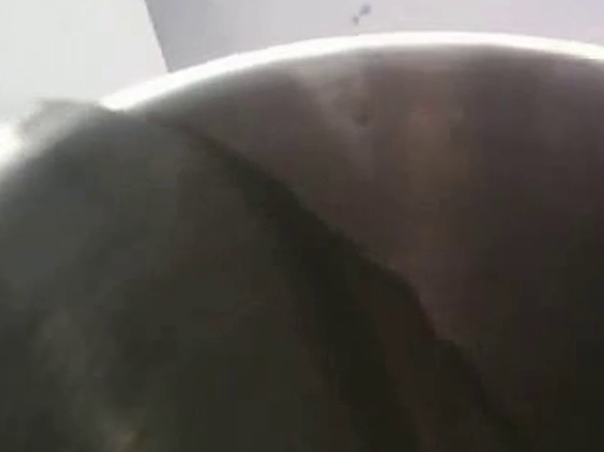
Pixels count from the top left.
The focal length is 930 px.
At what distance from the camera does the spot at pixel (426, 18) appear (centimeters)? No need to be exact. It's 46 centimeters away.
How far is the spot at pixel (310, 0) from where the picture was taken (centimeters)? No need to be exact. Estimated at 49 centimeters.
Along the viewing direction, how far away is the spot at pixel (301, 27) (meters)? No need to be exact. 0.49 meters from the camera.
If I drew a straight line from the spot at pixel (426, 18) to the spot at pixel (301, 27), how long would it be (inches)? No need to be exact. Looks like 3 inches.
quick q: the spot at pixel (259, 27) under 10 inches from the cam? No.
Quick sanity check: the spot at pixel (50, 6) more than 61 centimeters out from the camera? No.
